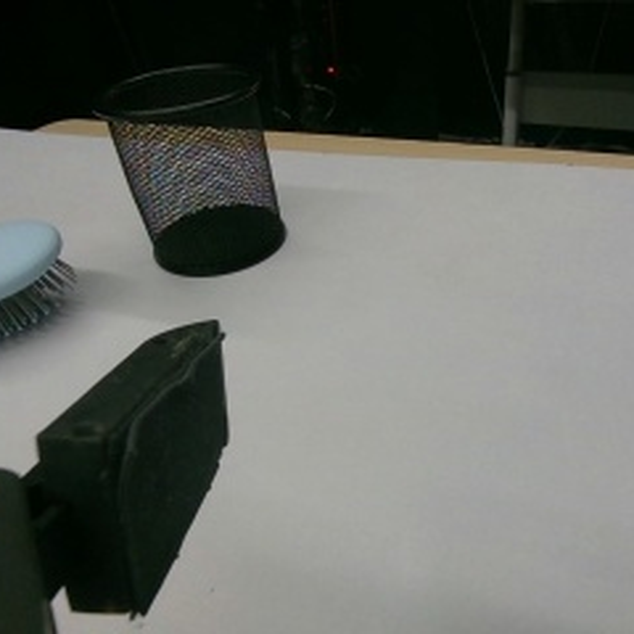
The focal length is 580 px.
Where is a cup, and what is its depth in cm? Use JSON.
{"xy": [180, 112], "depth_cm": 28.0}
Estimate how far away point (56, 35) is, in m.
1.332
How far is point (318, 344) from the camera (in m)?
0.282
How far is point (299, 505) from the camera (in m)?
0.208
